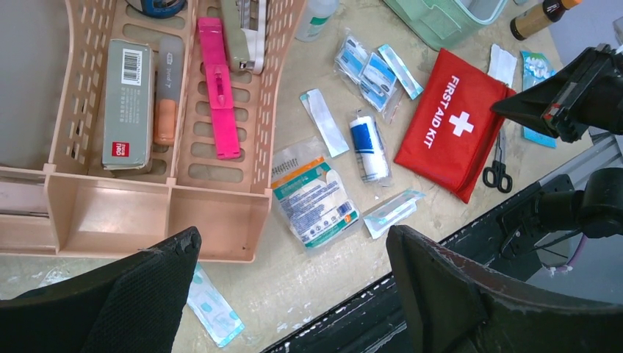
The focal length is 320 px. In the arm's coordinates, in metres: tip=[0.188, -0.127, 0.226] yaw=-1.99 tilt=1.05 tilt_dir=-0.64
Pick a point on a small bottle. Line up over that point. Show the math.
Small bottle: pixel (314, 26)
Spot straight below the gripper: (236, 234)
Offset right in the picture: about 0.074 m
Offset up in the picture: about 0.246 m
Picture right, in the arm's axes = (cos(yaw), sin(yaw)) = (cos(-1.99), sin(-1.99)) = (-0.407, -0.913)
Picture up, in the arm's axes = (-sin(yaw), cos(yaw)) = (0.913, -0.407)
Move = offset right * picture right + offset up * picture up = 0.074 * (-0.407, -0.913) + 0.246 * (0.913, -0.407) = (0.194, -0.168) m
Goal = tip + move = (0.188, -0.127) + (0.194, -0.168) = (0.382, -0.295) m
Distance to move = sqrt(0.194^2 + (-0.168)^2) = 0.257 m
Already lined up (within 0.02 m)? 0.257 >= 0.02, so no
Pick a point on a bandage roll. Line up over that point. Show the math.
Bandage roll: pixel (366, 139)
Spot straight below the gripper: (236, 234)
Offset right in the picture: about 0.152 m
Offset up in the picture: about 0.119 m
Picture right, in the arm's axes = (cos(yaw), sin(yaw)) = (cos(-1.99), sin(-1.99)) = (-0.407, -0.913)
Picture up, in the arm's axes = (-sin(yaw), cos(yaw)) = (0.913, -0.407)
Move = offset right * picture right + offset up * picture up = 0.152 * (-0.407, -0.913) + 0.119 * (0.913, -0.407) = (0.047, -0.187) m
Goal = tip + move = (0.188, -0.127) + (0.047, -0.187) = (0.235, -0.314) m
Distance to move = sqrt(0.047^2 + (-0.187)^2) = 0.193 m
Already lined up (within 0.02 m)? 0.193 >= 0.02, so no
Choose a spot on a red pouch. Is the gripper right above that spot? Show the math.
Red pouch: pixel (455, 125)
Spot straight below the gripper: (236, 234)
Offset right in the picture: about 0.298 m
Offset up in the picture: about 0.157 m
Picture right, in the arm's axes = (cos(yaw), sin(yaw)) = (cos(-1.99), sin(-1.99)) = (-0.407, -0.913)
Picture up, in the arm's axes = (-sin(yaw), cos(yaw)) = (0.913, -0.407)
Move = offset right * picture right + offset up * picture up = 0.298 * (-0.407, -0.913) + 0.157 * (0.913, -0.407) = (0.022, -0.336) m
Goal = tip + move = (0.188, -0.127) + (0.022, -0.336) = (0.210, -0.463) m
Distance to move = sqrt(0.022^2 + (-0.336)^2) = 0.337 m
Lined up (within 0.02 m)? 0.337 >= 0.02, so no
